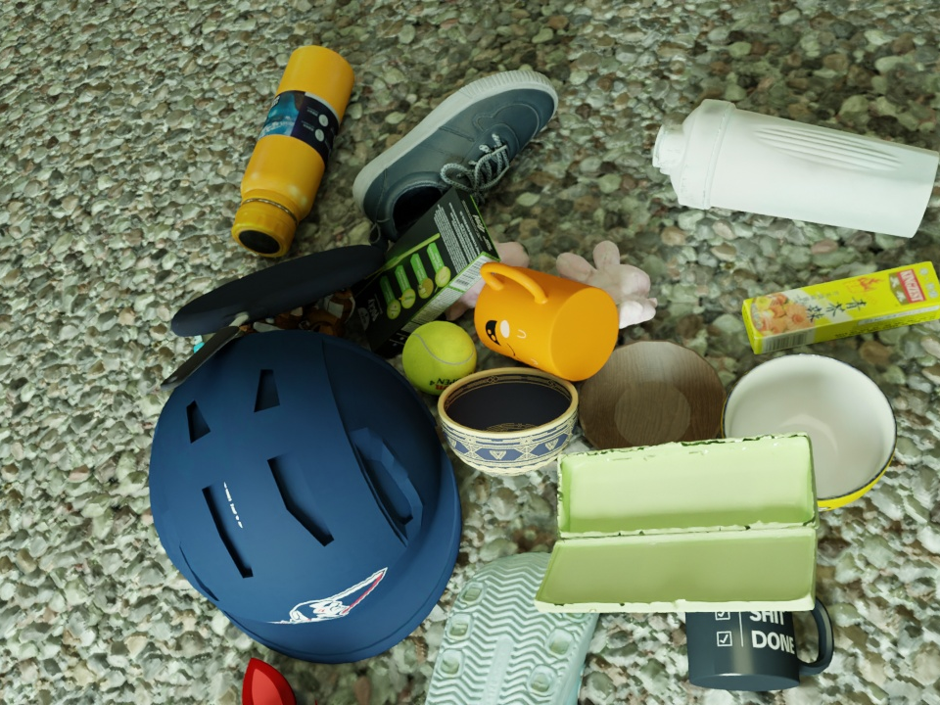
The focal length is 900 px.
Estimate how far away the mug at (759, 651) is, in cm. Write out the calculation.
Edges: (687, 656), (834, 641)
Actual size parallel to the image plane: about 10.2 cm
Size in pixels = sqrt((834 - 687)^2 + (656 - 641)^2) = 148 px
Distance from the camera = focal length * actual size / size in pixels = 900 * 10.2 / 148 = 62.0 cm
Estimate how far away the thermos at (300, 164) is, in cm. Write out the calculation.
Edges: (329, 48), (255, 253)
Actual size parallel to the image plane: about 23.2 cm
Size in pixels = sqrt((329 - 255)^2 + (253 - 48)^2) = 218 px
Distance from the camera = focal length * actual size / size in pixels = 900 * 23.2 / 218 = 95.8 cm
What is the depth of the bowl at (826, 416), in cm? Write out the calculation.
Edges: (749, 371), (883, 474)
Actual size parallel to the image plane: about 12.6 cm
Size in pixels = sqrt((883 - 749)^2 + (474 - 371)^2) = 169 px
Distance from the camera = focal length * actual size / size in pixels = 900 * 12.6 / 169 = 67.1 cm
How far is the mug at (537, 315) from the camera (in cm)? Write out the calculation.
Edges: (475, 303), (616, 342)
Actual size parallel to the image plane: about 12.1 cm
Size in pixels = sqrt((616 - 475)^2 + (342 - 303)^2) = 146 px
Distance from the camera = focal length * actual size / size in pixels = 900 * 12.1 / 146 = 74.6 cm
